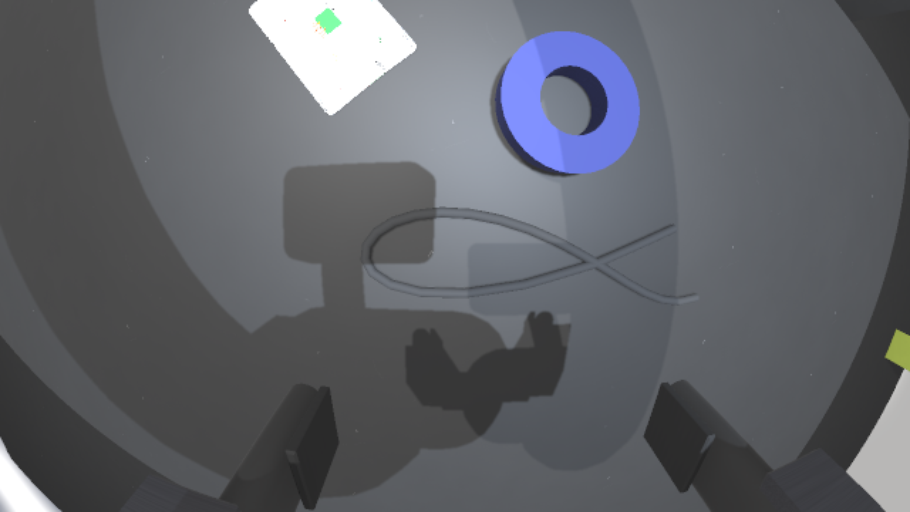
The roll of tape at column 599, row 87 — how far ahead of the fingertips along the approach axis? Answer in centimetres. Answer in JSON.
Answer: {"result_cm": 9.0}
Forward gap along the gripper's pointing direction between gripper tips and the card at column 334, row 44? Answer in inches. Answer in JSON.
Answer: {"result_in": 4.0}
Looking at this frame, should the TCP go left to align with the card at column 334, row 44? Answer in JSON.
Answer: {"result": true}
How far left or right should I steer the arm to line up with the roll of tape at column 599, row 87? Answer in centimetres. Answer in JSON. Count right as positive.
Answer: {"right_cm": 5.6}
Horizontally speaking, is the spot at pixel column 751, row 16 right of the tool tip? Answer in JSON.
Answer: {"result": true}
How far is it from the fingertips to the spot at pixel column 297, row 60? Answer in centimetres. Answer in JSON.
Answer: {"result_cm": 17.8}
